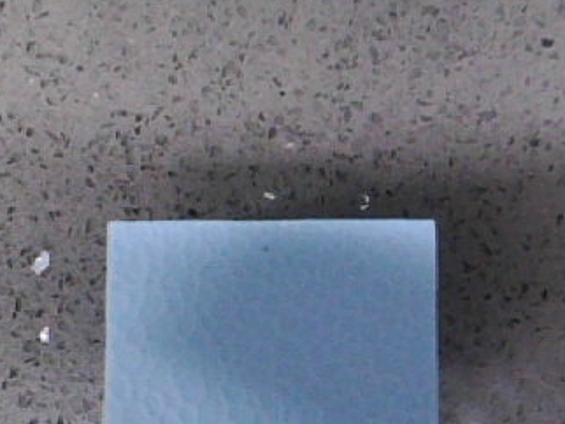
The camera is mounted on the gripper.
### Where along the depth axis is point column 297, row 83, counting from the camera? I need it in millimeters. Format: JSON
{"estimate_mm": 220}

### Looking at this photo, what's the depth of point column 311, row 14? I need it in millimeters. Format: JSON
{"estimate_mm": 221}

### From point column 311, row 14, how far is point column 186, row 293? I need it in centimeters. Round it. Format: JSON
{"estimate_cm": 10}

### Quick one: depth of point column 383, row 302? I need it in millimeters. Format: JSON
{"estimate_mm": 155}

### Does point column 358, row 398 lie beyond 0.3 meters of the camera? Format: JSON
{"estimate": false}

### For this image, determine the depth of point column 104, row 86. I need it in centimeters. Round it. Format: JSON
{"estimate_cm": 22}

